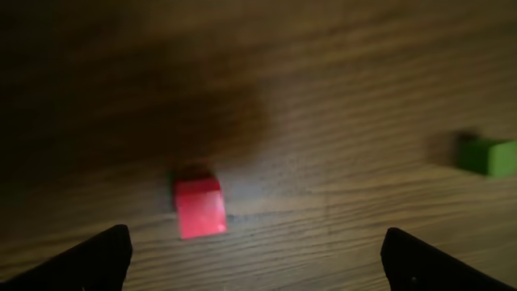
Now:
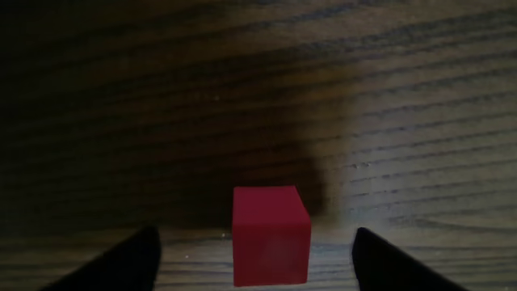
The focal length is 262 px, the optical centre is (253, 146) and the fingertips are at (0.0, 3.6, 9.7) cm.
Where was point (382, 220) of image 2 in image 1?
[277, 194]
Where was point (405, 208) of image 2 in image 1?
[289, 184]
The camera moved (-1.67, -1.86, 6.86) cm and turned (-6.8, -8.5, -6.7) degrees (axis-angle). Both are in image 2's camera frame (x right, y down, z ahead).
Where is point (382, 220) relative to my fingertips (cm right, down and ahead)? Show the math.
Same point in image 1: (277, 194)
Lens distortion: small
Without the rotation = (277, 194) rotated by (6.8, 8.5, 6.7) degrees = (312, 168)
Disparity in x = 312 − 382 = -70 px
Pixels from centre = 312 − 253 = 59 px
Depth = (focal length × move right − pixels from centre × move ahead) ÷ disparity = (262 × (-1.67) − 59 × 6.86) ÷ (-70) = (-437.54 − 404.74) ÷ (-70) = -842.28 ÷ (-70) = 12.0 cm
Right of the camera = (x − centre x) × depth ÷ focal length = (382 − 253) × 12.0 ÷ 262 = 5.9 cm
Down from the camera = (y − centre y) × depth ÷ focal length = (220 − 146) × 12.0 ÷ 262 = 3.4 cm
From the fingertips = (right, down, depth) − fingertips = (5.9, 3.4, 12.0) − (0.0, 3.6, 9.7) = (5.9, -0.2, 2.3) cm
If I closed now, would that point be between the fingertips? no
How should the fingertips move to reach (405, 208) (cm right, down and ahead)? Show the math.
Same point in image 1: (289, 184)
Lens distortion: small
Without the rotation = (289, 184) rotated by (6.8, 8.5, 6.7) degrees = (326, 160)
Disparity in x = 326 − 405 = -79 px
Pixels from centre = 326 − 253 = 73 px
Depth = (focal length × move right − pixels from centre × move ahead) ÷ disparity = (262 × (-1.67) − 73 × 6.86) ÷ (-79) = (-437.54 − 500.78) ÷ (-79) = -938.32 ÷ (-79) = 11.9 cm
Right of the camera = (x − centre x) × depth ÷ focal length = (405 − 253) × 11.9 ÷ 262 = 6.9 cm
Down from the camera = (y − centre y) × depth ÷ focal length = (208 − 146) × 11.9 ÷ 262 = 2.8 cm
From the fingertips = (right, down, depth) − fingertips = (6.9, 2.8, 11.9) − (0.0, 3.6, 9.7) = (6.9, -0.8, 2.2) cm
If I closed now, would that point be between the fingertips? no
